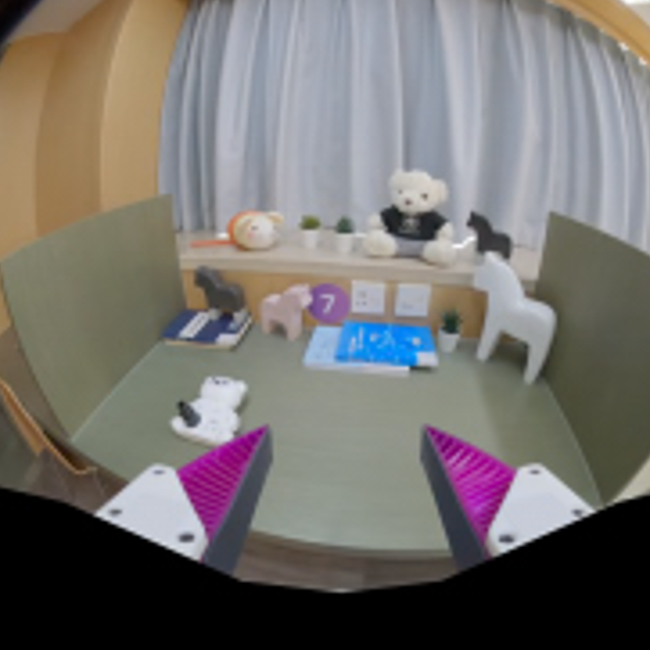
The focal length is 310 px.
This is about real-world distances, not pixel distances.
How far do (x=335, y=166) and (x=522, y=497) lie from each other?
1.234 metres

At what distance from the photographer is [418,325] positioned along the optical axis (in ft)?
2.731

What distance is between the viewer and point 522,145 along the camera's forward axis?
86.1cm

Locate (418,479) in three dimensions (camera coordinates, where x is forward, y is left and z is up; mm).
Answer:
(452, -148, -253)

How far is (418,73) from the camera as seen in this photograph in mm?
862

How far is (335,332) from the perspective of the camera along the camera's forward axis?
2.744 feet

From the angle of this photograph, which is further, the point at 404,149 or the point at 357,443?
the point at 404,149

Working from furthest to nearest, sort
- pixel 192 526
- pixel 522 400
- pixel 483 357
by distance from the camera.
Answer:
pixel 483 357
pixel 522 400
pixel 192 526

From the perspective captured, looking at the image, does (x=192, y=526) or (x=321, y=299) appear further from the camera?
(x=321, y=299)

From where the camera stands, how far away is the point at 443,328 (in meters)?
0.774

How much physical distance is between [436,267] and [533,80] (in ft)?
3.138

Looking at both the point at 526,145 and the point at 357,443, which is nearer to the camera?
the point at 357,443

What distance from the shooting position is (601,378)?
397 millimetres

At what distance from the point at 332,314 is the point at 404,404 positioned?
0.341 meters

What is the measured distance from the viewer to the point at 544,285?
0.662 meters

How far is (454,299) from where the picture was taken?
78.0 centimetres

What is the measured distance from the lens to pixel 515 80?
2.450 feet

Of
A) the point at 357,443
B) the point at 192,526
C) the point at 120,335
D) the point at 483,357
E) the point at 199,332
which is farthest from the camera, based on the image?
the point at 199,332

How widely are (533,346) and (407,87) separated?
0.989 m

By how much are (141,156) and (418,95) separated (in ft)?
3.629

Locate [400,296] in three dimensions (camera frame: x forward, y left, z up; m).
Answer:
(0.802, -0.196, 0.074)

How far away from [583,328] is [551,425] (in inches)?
8.39

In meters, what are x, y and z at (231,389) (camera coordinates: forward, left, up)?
(0.573, 0.178, -0.124)
